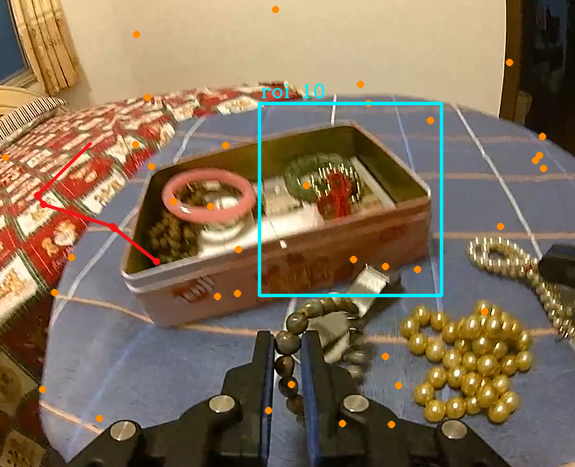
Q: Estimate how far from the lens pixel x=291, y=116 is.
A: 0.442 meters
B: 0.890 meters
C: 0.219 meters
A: A
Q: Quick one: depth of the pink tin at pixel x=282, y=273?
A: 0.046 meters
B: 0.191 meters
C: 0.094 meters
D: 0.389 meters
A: B
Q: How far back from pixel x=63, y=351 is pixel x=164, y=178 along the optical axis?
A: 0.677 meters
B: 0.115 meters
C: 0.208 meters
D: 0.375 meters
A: B
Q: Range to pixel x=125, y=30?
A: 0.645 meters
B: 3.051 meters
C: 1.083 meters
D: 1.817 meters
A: D
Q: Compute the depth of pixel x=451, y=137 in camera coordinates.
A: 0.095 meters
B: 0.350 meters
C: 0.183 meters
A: B
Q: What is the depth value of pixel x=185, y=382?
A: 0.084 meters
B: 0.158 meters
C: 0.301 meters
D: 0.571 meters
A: B
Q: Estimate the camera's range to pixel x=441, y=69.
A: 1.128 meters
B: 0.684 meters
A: A
